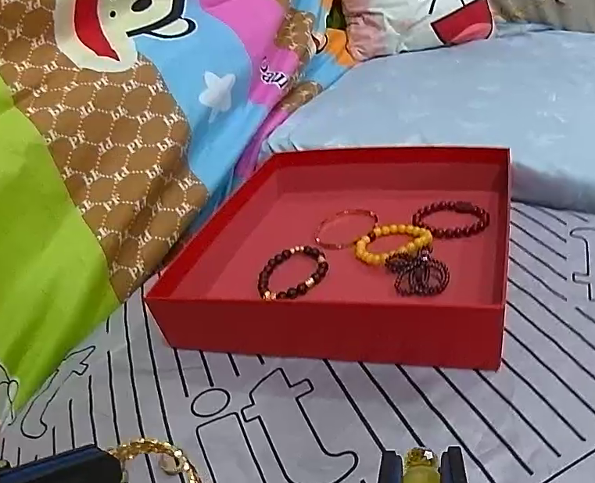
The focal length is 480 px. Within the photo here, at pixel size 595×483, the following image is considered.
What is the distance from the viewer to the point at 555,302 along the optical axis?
299 mm

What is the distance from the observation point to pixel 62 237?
41.6 cm

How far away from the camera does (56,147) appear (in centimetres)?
41.3

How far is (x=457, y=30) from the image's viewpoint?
0.925m

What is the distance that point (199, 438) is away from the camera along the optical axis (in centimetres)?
27.6

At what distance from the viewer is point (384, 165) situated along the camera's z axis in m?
0.477

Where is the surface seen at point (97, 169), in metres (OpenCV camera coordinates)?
(-0.198, -0.078, 0.447)

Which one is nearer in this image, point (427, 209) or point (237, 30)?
point (427, 209)

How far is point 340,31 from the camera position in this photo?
35.67 inches

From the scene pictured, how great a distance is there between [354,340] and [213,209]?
1.018ft

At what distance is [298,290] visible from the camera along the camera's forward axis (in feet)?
1.219

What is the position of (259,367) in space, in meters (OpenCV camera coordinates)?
(-0.027, 0.082, 0.317)

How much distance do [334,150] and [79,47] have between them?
30.6 cm

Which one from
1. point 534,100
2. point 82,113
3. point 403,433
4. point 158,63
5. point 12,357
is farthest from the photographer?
point 534,100

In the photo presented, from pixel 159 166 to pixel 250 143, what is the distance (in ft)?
0.492

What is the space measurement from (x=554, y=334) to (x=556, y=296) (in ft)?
0.131

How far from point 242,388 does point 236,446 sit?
46 millimetres

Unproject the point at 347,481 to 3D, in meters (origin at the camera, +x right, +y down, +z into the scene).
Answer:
(0.022, 0.122, 0.226)

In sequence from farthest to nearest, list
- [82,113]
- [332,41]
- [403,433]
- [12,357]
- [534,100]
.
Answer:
[332,41]
[534,100]
[82,113]
[12,357]
[403,433]

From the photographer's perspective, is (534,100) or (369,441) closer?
(369,441)

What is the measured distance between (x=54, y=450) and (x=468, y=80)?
70.2 cm

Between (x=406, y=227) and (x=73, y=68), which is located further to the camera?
(x=73, y=68)

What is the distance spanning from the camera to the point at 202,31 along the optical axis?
0.548 meters
